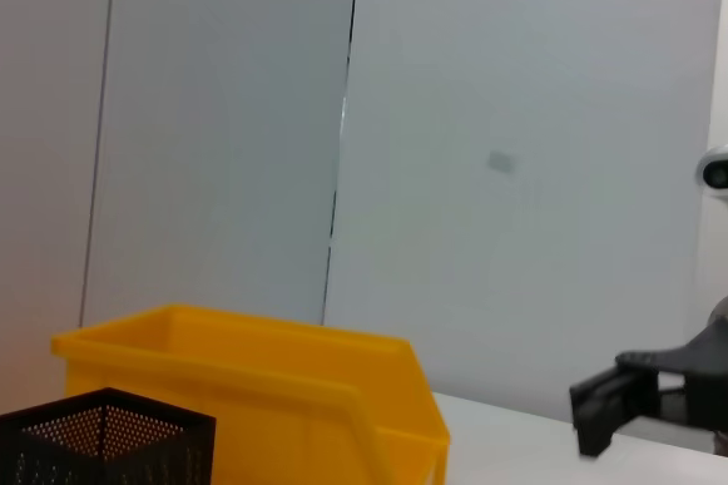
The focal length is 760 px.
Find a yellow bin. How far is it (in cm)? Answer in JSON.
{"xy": [315, 404], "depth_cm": 39.9}
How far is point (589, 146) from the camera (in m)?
0.83
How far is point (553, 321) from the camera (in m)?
0.84
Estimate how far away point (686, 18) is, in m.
0.80
